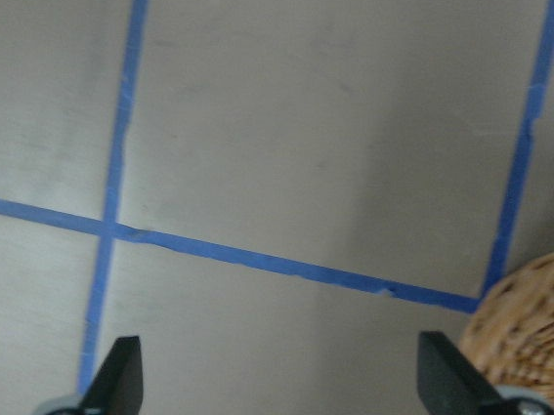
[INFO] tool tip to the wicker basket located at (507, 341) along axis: 0.042 metres
